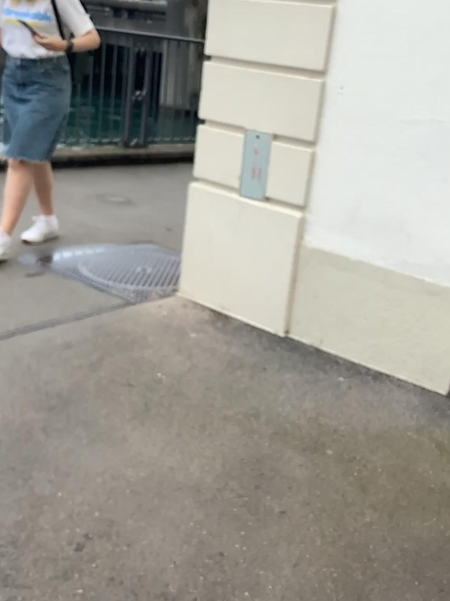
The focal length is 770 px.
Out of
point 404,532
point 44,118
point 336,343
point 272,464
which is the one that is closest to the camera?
point 404,532

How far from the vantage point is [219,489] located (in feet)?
7.41

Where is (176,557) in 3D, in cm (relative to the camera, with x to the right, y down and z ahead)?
(-12, 65, 197)

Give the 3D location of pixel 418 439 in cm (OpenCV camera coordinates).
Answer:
(66, 48, 263)

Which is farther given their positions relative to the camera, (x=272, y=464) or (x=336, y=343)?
(x=336, y=343)

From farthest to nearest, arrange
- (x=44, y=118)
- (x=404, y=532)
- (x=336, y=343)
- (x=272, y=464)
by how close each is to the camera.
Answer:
(x=44, y=118)
(x=336, y=343)
(x=272, y=464)
(x=404, y=532)

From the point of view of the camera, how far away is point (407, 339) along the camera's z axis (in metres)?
3.04

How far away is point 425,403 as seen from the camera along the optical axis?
9.51 ft

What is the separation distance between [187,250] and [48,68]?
1.20 meters

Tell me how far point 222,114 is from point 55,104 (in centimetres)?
100

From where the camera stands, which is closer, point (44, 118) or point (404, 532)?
point (404, 532)

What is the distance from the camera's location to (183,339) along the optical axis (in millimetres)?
3254

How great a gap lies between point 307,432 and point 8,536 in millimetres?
1042

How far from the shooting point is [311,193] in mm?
3206

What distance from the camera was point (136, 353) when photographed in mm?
3076

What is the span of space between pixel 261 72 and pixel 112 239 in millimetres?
1713

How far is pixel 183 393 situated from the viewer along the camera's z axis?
2.80 meters

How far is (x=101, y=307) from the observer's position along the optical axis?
3515 millimetres

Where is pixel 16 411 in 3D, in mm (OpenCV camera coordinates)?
(-688, 364, 2573)

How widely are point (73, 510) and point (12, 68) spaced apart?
8.53 ft

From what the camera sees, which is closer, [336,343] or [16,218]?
[336,343]

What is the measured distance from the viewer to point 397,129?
2908 mm

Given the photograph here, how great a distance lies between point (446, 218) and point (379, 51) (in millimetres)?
686
